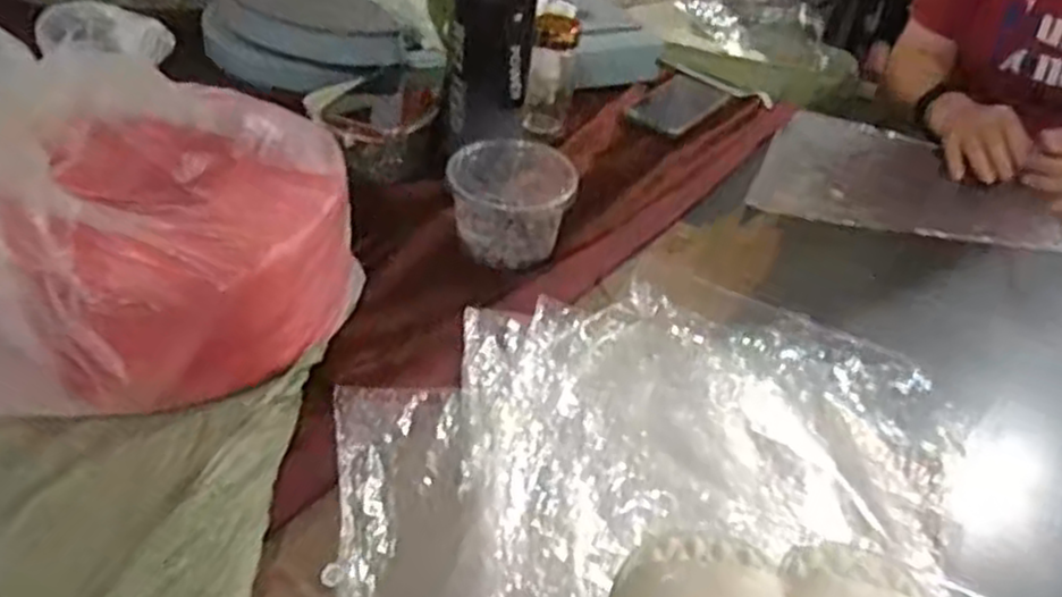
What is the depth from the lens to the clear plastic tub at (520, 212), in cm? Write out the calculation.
Edge pixels: (445, 180), (579, 180)
Real size across the view ~ 12.1 cm
Size in pixels = 579 - 445 = 134 px
Focal length ~ 850 px
Depth = focal length * real size / size in pixels = 850 * 12.1 / 134 = 76.8 cm
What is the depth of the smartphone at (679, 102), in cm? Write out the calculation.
Edge pixels: (626, 114), (731, 96)
Real size across the view ~ 13.1 cm
Size in pixels = sqrt((731 - 626)**2 + (114 - 96)**2) = 107 px
Depth = focal length * real size / size in pixels = 850 * 13.1 / 107 = 104.1 cm
